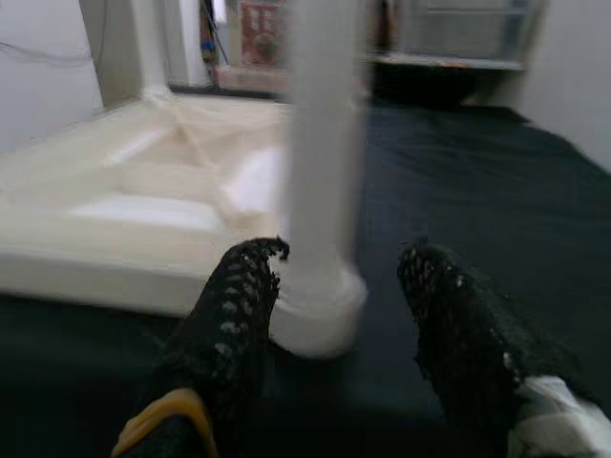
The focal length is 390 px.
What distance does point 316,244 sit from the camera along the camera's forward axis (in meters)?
0.17

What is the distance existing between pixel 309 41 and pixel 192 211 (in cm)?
24.3

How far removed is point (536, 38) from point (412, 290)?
91.3 centimetres

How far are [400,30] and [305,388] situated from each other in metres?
0.84

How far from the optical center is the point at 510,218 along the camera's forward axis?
0.41 meters

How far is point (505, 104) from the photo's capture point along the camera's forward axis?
87.7cm

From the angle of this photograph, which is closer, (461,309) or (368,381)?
(461,309)

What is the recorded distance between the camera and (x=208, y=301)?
0.07 meters

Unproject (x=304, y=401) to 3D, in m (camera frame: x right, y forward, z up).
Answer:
(-0.002, 0.191, -0.088)

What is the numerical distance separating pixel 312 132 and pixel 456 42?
812mm

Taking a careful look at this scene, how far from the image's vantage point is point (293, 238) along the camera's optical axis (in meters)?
0.17

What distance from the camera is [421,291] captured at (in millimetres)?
87

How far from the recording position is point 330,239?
16.9cm

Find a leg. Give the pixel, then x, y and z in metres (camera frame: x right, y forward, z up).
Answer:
(320, 172), at (0.005, 0.155, 0.021)

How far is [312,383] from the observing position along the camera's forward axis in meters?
0.20

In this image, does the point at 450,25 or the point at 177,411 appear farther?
the point at 450,25

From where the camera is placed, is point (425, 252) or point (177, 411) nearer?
point (177, 411)

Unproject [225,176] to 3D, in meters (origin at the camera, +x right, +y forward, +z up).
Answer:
(-0.082, 0.387, 0.048)
